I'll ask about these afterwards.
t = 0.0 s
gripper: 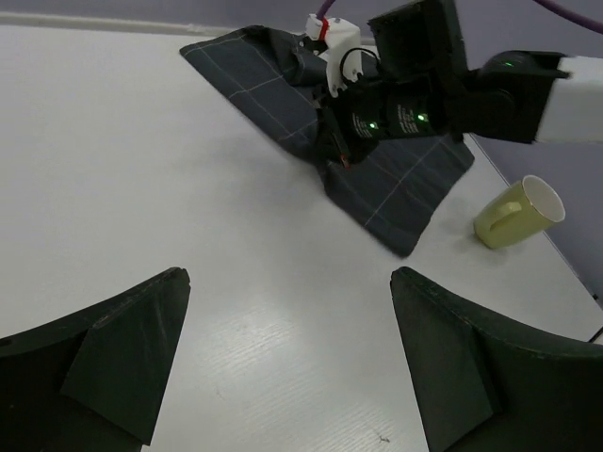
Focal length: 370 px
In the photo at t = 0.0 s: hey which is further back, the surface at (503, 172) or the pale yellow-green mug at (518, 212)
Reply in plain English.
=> The surface at (503, 172).
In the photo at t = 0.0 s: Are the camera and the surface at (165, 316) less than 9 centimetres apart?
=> No
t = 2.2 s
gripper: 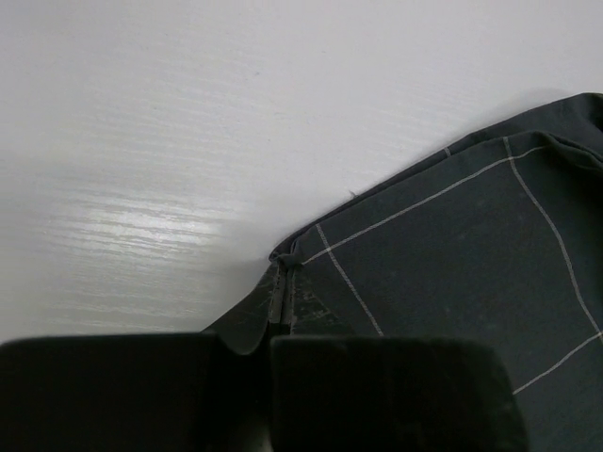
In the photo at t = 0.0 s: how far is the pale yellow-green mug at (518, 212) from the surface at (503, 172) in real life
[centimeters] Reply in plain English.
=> Just about 30.4 centimetres.
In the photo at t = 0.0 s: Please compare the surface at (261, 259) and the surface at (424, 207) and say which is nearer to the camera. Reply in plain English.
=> The surface at (261, 259) is closest.
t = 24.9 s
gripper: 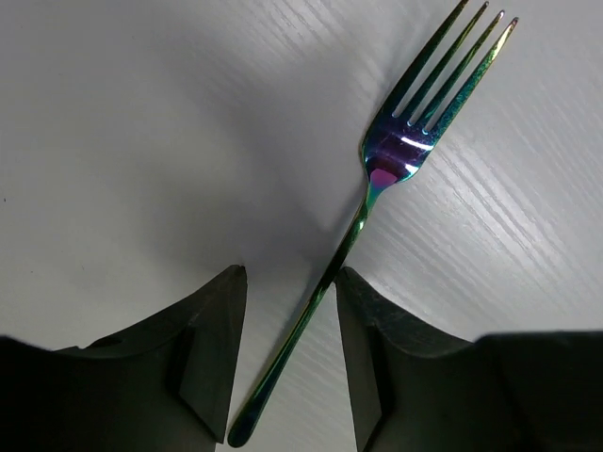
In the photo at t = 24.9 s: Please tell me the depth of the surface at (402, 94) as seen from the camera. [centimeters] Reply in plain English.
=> Depth: 12.2 centimetres.
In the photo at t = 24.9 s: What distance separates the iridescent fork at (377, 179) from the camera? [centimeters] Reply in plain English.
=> Maybe 13.3 centimetres.
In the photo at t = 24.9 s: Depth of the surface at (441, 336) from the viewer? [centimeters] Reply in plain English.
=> About 7.6 centimetres.
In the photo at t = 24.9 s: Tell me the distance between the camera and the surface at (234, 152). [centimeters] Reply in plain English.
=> Close to 13.2 centimetres.
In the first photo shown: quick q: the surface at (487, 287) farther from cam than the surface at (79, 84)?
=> Yes
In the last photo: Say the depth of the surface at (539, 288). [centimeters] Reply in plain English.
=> Close to 15.0 centimetres.
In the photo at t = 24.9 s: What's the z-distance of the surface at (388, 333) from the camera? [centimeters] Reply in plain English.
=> Looks like 7.8 centimetres.
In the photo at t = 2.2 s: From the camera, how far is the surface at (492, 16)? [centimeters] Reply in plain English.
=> Estimated at 16.7 centimetres.
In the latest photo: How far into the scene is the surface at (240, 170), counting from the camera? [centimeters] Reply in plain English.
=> Around 13.5 centimetres.
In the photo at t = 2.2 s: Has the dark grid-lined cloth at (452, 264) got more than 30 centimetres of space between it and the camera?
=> No
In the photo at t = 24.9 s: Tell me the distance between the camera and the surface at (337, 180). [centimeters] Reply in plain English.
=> It's roughly 13.5 centimetres from the lens.
